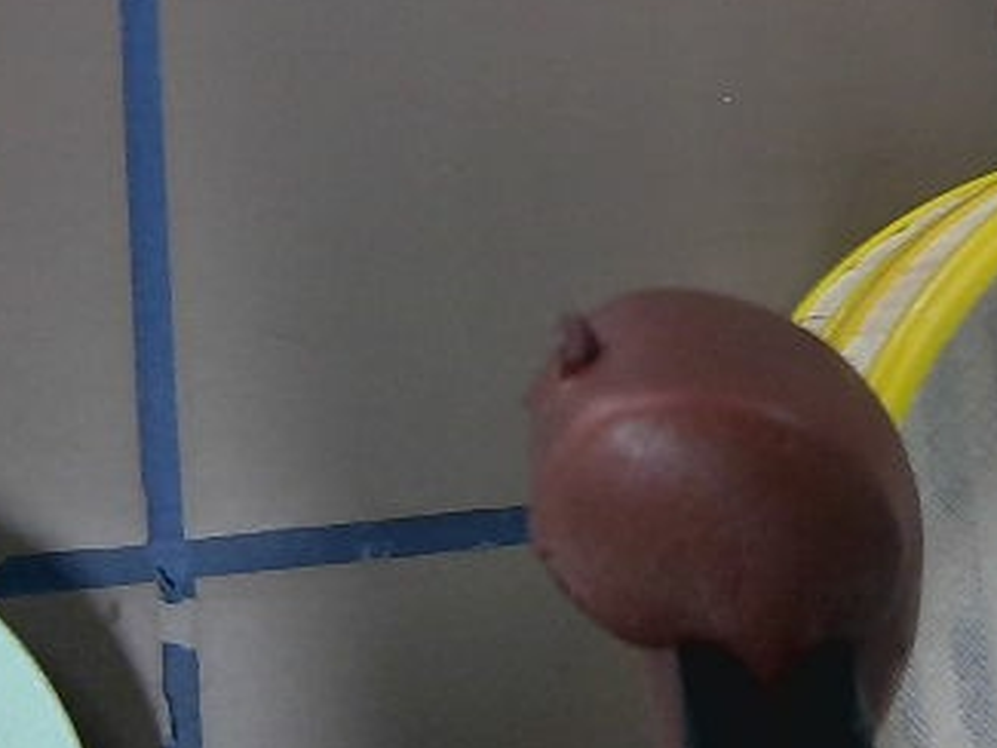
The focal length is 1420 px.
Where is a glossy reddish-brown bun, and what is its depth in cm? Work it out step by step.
Location: (722, 470)
Endpoints: (532, 427), (918, 540)
Span in the image = √((918 − 532)² + (540 − 427)²) = 402 px
Actual span ≈ 4.6 cm
Distance from the camera = focal length × actual span ÷ span in the image = 1420 × 4.6 ÷ 402 = 16.2 cm
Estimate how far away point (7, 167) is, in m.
0.377
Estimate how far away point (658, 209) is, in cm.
39.1
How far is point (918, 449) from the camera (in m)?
0.294
